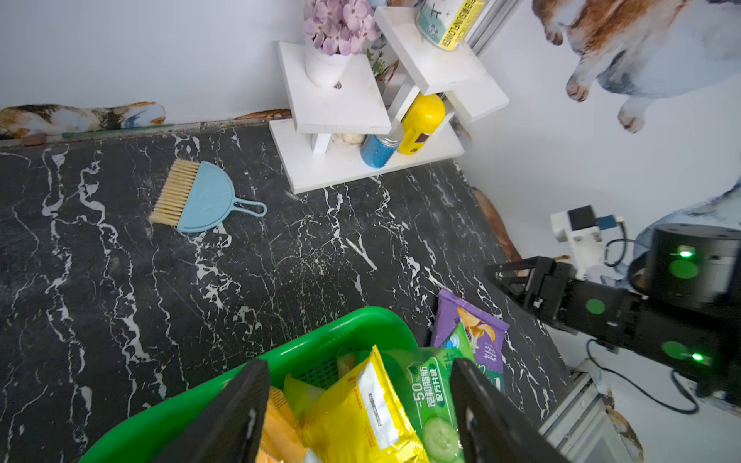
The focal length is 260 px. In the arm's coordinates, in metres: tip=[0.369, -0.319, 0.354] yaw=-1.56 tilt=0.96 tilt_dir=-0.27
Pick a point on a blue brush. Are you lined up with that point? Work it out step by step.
Blue brush: at (197, 200)
Spot straight below the gripper: (286, 361)
Gap right in the image ≈ -0.156 m
Gap up in the image ≈ 0.220 m
Image right, in the arm's axes = (cos(yaw), sin(yaw)) = (cos(-1.56), sin(-1.56)) = (0.011, -1.000)
Image up, in the arm's axes = (-sin(yaw), cos(yaw)) = (1.000, 0.011)
Move = gap right × image right + gap up × image up = -0.156 × (0.011, -1.000) + 0.220 × (1.000, 0.011) = (0.218, 0.158) m
Target = tip + move = (0.369, -0.319) + (0.218, 0.158) = (0.587, -0.161) m
Distance to move = √(0.218² + 0.158²) = 0.269 m
Lined up (within 0.02 m)? 0.269 ≥ 0.02, so no
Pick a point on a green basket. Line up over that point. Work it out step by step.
Green basket: at (305, 357)
Spot straight below the gripper: (286, 361)
Gap right in the image ≈ 0.027 m
Gap up in the image ≈ 0.003 m
Image right, in the arm's axes = (cos(yaw), sin(yaw)) = (cos(-1.56), sin(-1.56)) = (0.011, -1.000)
Image up, in the arm's axes = (-sin(yaw), cos(yaw)) = (1.000, 0.011)
Move = gap right × image right + gap up × image up = 0.027 × (0.011, -1.000) + 0.003 × (1.000, 0.011) = (0.003, -0.027) m
Target = tip + move = (0.369, -0.319) + (0.003, -0.027) = (0.372, -0.346) m
Distance to move = √(0.003² + (-0.027)²) = 0.027 m
Lined up before the move (within 0.02 m)? 0.027 ≥ 0.02, so no
